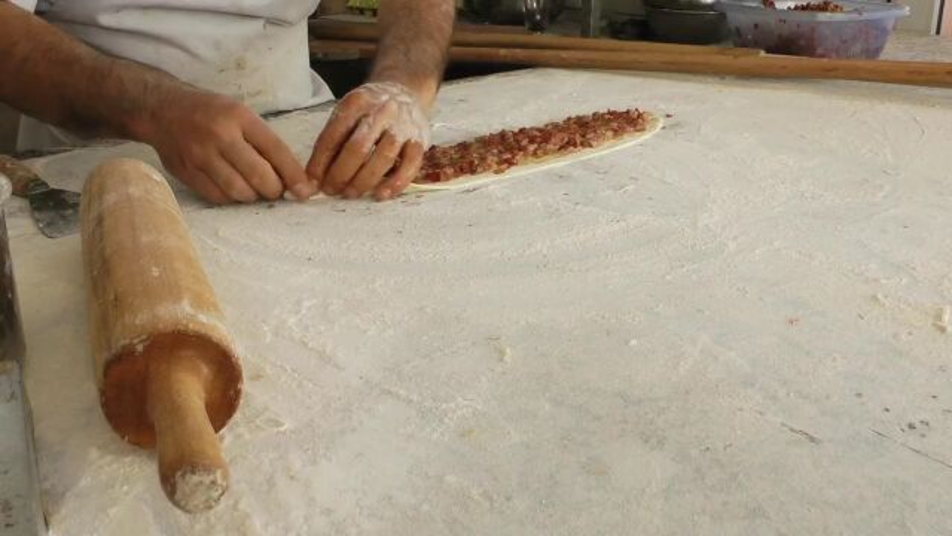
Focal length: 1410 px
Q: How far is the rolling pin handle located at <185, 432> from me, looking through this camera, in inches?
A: Around 34.0 in.
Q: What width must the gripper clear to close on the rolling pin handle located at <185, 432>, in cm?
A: Roughly 3.5 cm.
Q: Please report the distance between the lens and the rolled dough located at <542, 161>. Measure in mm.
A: The camera is 1392 mm from the rolled dough located at <542, 161>.
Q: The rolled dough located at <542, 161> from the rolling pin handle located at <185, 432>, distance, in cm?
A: My estimate is 61.8 cm.
